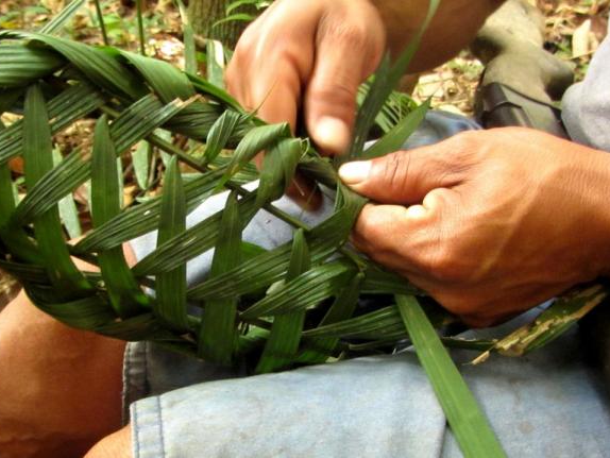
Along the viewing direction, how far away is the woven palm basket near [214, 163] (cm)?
54
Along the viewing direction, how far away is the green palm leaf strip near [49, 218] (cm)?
50
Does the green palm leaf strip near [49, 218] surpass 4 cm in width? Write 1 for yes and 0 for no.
0
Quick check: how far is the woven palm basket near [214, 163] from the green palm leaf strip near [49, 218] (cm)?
9
